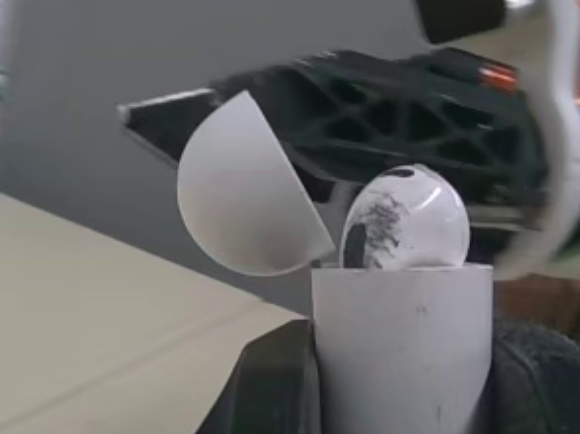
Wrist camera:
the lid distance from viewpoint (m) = 0.104
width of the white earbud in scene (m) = 0.014
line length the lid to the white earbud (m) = 0.028
